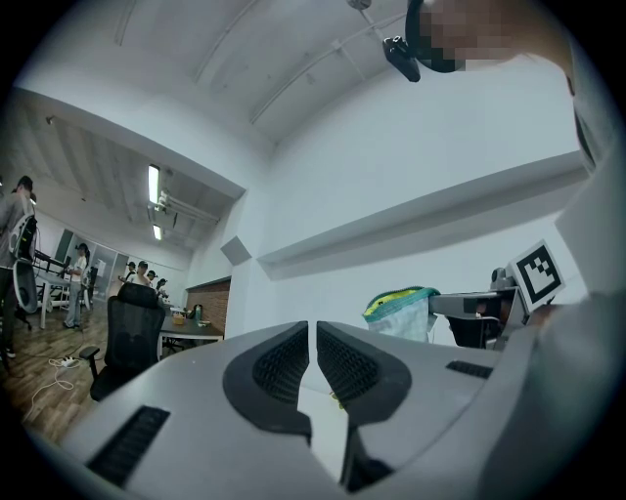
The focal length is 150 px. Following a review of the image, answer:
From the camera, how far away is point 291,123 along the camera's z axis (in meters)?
1.50

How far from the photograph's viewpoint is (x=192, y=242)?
15.037 feet

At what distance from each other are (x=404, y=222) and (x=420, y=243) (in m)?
0.12

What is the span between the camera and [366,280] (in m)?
0.66

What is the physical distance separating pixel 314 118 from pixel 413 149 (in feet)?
4.47

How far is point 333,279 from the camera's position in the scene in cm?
78.5

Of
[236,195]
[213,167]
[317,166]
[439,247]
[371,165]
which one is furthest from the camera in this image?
[236,195]

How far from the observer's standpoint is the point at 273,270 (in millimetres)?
1170

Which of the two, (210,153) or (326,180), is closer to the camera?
(326,180)

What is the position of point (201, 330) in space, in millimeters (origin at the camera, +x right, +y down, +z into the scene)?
(-1383, 1009, 1449)

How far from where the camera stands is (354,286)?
69.2cm

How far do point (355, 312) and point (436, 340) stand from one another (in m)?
0.36

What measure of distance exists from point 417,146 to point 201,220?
3781mm

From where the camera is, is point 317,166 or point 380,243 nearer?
point 380,243

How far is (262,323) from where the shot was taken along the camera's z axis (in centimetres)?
97.6

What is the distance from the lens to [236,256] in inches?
46.86

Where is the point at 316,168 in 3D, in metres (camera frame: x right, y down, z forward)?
(0.029, -0.560, 0.939)

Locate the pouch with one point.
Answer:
[401, 311]
